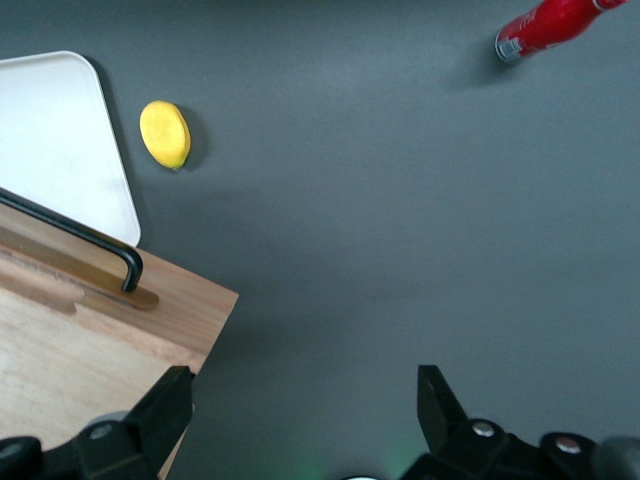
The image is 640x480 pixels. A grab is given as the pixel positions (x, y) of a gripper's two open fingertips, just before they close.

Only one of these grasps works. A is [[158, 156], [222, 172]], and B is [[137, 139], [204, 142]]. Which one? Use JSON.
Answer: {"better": "B", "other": "finger_hits_object"}

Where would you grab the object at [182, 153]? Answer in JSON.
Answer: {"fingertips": [[155, 163], [183, 104]]}

